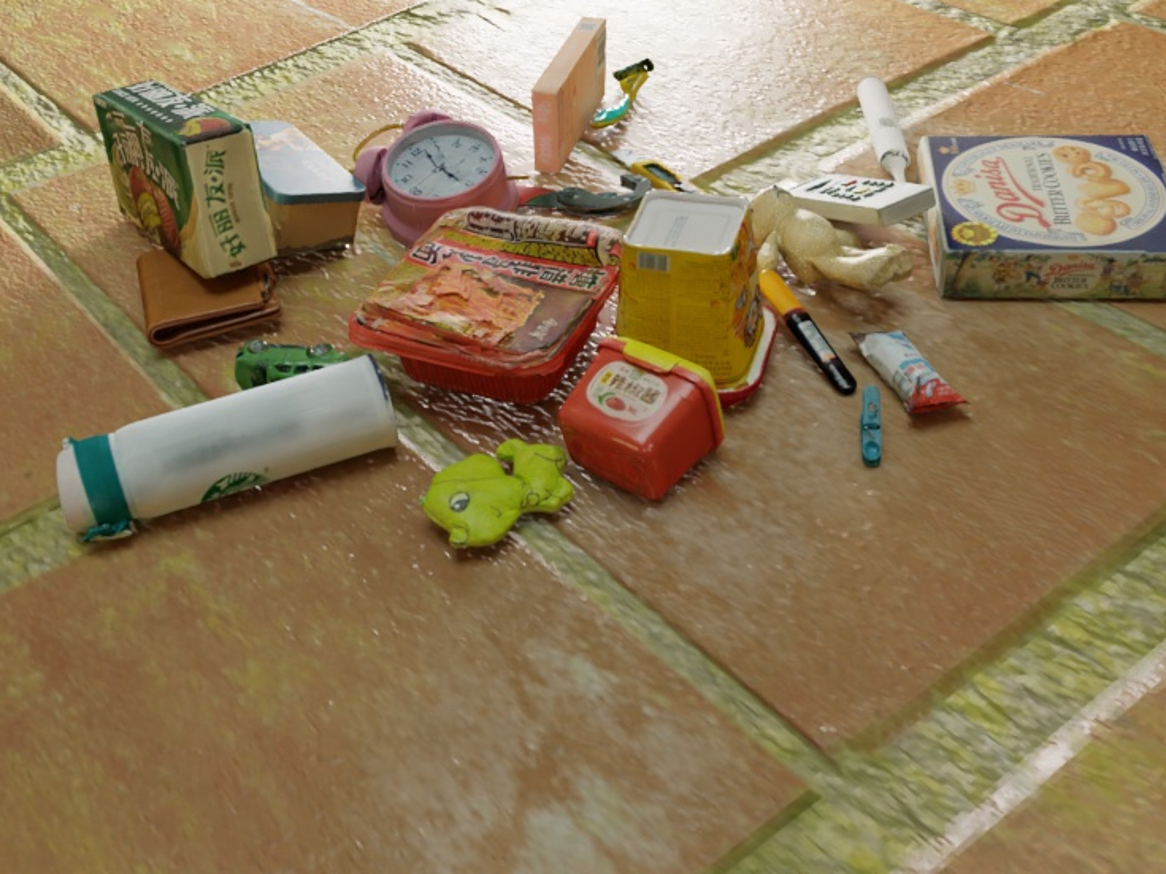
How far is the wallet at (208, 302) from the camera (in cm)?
117.4
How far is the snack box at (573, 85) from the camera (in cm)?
133.7
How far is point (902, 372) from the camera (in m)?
0.998
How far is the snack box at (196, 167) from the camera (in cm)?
120.6
